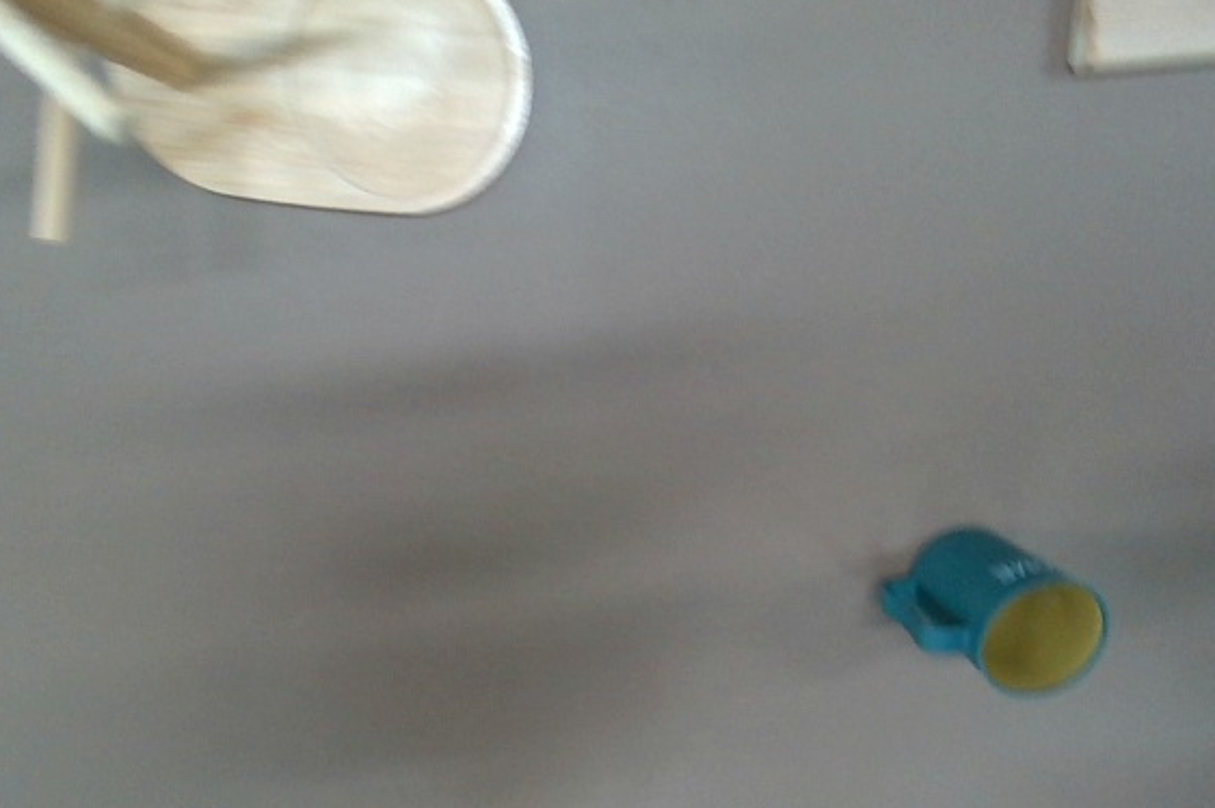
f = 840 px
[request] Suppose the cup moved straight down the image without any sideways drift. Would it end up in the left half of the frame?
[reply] no
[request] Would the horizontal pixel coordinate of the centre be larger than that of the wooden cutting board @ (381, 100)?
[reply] yes
